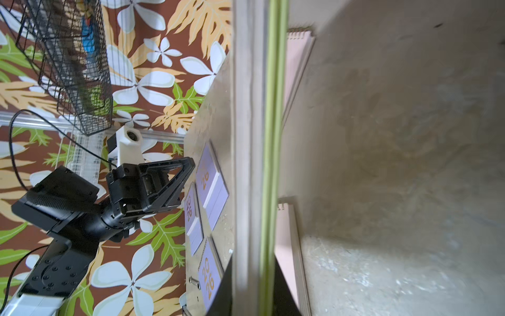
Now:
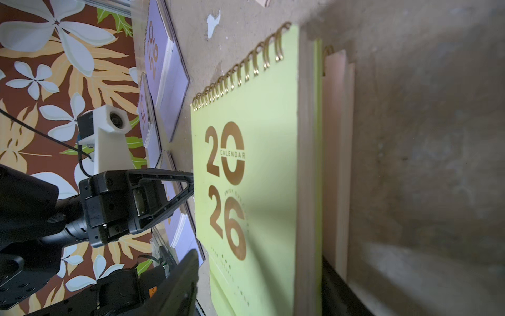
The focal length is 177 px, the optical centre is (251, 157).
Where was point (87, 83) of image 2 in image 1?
hidden
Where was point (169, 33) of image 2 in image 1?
[217, 168]
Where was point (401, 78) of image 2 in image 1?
[305, 211]
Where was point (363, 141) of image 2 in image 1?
[301, 231]
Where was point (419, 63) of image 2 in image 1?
[307, 208]
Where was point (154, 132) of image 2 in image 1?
[198, 223]
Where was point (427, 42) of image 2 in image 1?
[307, 203]
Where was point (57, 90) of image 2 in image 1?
hidden
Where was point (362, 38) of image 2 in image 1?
[294, 197]
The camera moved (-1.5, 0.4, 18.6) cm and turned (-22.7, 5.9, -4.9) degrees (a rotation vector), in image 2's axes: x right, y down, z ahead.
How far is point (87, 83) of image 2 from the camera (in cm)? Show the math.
In image 1: hidden, so can't triangulate
Depth ≈ 58.0 cm
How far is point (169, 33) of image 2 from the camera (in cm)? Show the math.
In image 1: (217, 168)
Lens distortion: small, but non-square pixels can throw off triangulation
Depth ≈ 26.7 cm
